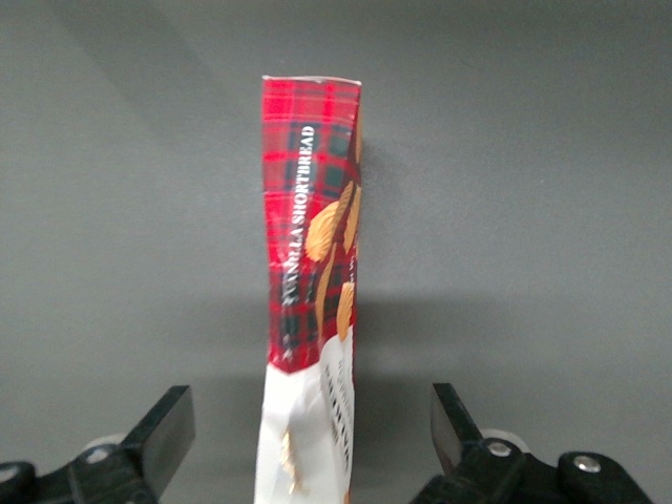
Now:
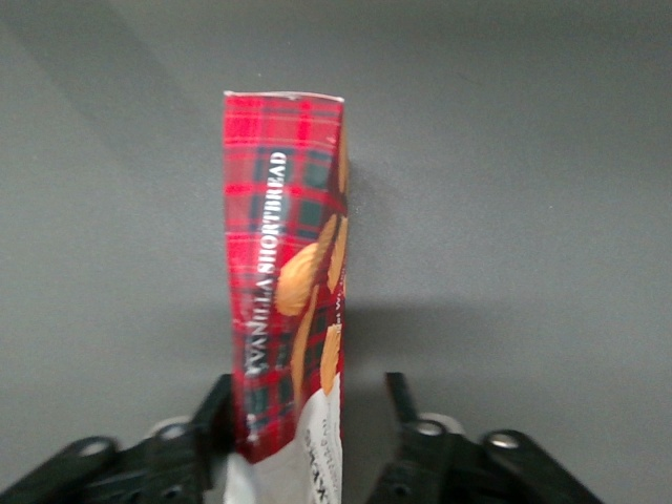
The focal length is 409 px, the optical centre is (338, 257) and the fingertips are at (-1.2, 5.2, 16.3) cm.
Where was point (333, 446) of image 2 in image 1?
[347, 386]
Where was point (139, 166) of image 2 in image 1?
[174, 143]
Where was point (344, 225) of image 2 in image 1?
[358, 194]
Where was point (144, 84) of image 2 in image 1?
[179, 69]
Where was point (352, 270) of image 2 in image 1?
[364, 236]
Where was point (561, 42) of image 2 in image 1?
[555, 31]
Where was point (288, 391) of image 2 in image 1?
[314, 323]
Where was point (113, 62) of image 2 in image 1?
[152, 49]
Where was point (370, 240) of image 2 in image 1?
[379, 210]
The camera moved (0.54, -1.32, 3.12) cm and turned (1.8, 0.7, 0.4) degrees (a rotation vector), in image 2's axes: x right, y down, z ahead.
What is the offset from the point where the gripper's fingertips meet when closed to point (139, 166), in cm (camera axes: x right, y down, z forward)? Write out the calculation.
Same point in image 1: (174, 143)
Lens distortion: small
Without the rotation = (174, 143) rotated by (-1.8, -0.7, -0.4) degrees = (169, 157)
Disparity in x = 169 − 139 = 30 px
Pixels from centre = 169 − 338 = -169 px
Depth = (focal length × move right − pixels from centre × move ahead) / disparity = (409 × 0.54 − (-169) × 3.12) / 30 = (220.86 − (-527.28)) / 30 = 748.14 / 30 = 24.9 cm
Right of the camera ≈ -12.3 cm
Down from the camera ≈ -5.6 cm
From the fingertips = (right, down, depth) − fingertips = (-12.3, -5.6, 24.9) − (-1.2, 5.2, 16.3) = (-11.1, -10.8, 8.6) cm
If I closed now, would that point be between the fingertips? no
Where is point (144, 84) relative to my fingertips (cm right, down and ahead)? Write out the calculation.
Same point in image 1: (179, 69)
Lens distortion: small
Without the rotation = (179, 69) rotated by (-1.8, -0.7, -0.4) degrees = (174, 85)
Disparity in x = 174 − 144 = 30 px
Pixels from centre = 174 − 338 = -164 px
Depth = (focal length × move right − pixels from centre × move ahead) / disparity = (409 × 0.54 − (-164) × 3.12) / 30 = (220.86 − (-511.68)) / 30 = 732.54 / 30 = 24.4 cm
Right of the camera = (x − centre x) × depth / focal length = (144 − 338) × 24.4 / 409 = -11.6 cm
Down from the camera = (y − centre y) × depth / focal length = (84 − 257) × 24.4 / 409 = -10.3 cm
From the fingertips = (right, down, depth) − fingertips = (-11.6, -10.3, 24.4) − (-1.2, 5.2, 16.3) = (-10.4, -15.5, 8.1) cm
If I closed now, would that point be between the fingertips? no
